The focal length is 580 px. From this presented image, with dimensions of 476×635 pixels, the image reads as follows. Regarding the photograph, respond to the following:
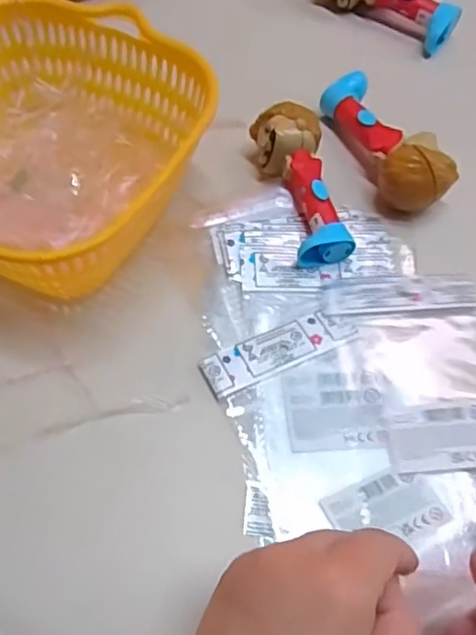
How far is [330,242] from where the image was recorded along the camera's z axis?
15.10 inches

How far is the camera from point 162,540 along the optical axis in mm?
299

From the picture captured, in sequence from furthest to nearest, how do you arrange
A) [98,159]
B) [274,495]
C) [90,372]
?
1. [98,159]
2. [90,372]
3. [274,495]

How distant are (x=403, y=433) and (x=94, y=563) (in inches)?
7.39

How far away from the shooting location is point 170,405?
33.8 cm

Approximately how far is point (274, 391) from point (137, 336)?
0.311ft

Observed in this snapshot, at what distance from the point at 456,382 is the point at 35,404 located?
0.252 meters

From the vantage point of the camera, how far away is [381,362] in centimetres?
35.9

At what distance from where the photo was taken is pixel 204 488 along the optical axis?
0.314 meters

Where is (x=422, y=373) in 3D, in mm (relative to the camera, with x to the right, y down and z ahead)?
(110, 35, 354)

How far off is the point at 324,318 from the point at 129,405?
0.135 metres

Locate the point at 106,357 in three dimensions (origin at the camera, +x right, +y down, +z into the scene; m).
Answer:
(-0.083, 0.026, 0.358)

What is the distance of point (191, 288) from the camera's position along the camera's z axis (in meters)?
0.385

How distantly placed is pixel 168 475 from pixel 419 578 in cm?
14.2

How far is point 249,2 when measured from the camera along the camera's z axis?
0.616 m

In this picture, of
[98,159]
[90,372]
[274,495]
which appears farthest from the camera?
[98,159]

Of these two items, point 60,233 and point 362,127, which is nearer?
point 60,233

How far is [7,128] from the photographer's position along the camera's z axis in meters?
0.435

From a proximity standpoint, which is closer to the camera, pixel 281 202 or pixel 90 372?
pixel 90 372

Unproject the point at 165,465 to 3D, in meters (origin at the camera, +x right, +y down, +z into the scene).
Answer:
(-0.042, 0.085, 0.321)

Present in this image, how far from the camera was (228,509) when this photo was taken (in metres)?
0.309

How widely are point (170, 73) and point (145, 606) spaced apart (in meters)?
0.333

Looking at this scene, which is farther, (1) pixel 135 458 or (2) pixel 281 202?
(2) pixel 281 202
